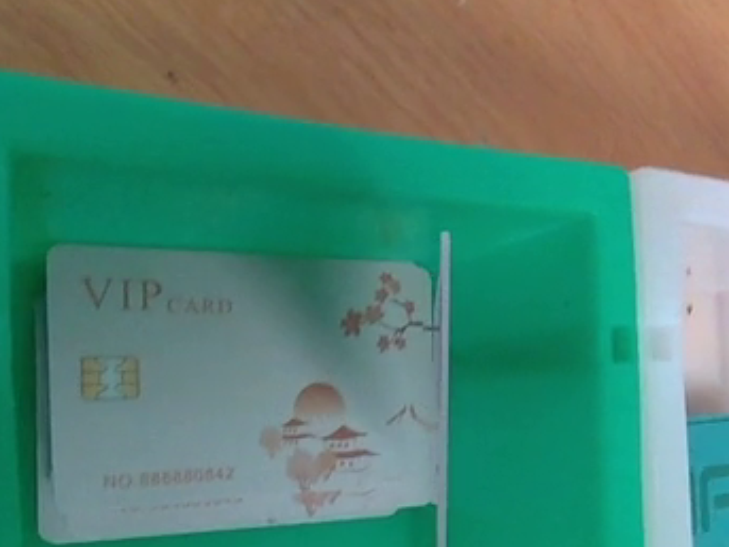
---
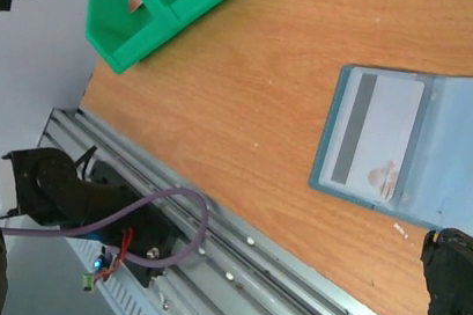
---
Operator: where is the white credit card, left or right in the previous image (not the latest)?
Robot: left
